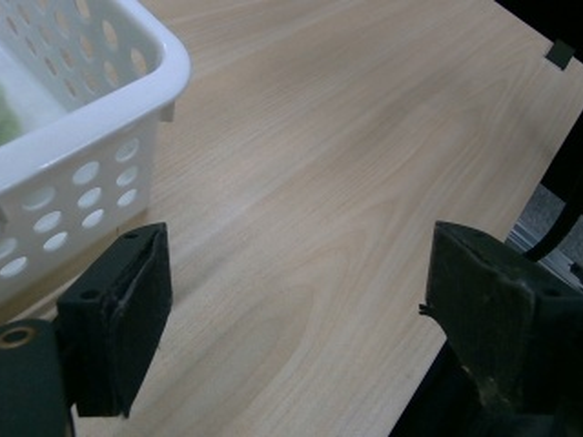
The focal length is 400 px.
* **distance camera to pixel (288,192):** 20.2 cm.
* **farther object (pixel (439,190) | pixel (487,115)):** Pixel (487,115).
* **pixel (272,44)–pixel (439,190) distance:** 14.3 cm.
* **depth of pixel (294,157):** 21.6 cm.
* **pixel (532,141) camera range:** 29.3 cm.
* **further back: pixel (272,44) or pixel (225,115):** Pixel (272,44).
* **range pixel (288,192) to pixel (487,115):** 17.8 cm.
